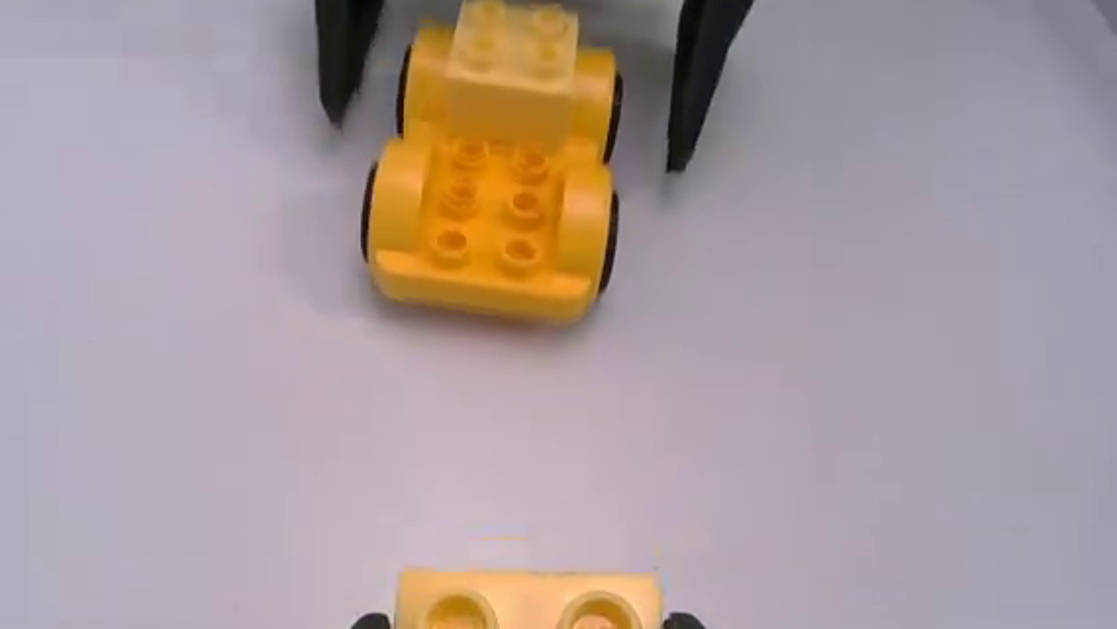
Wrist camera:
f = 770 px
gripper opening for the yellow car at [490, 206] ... 5cm
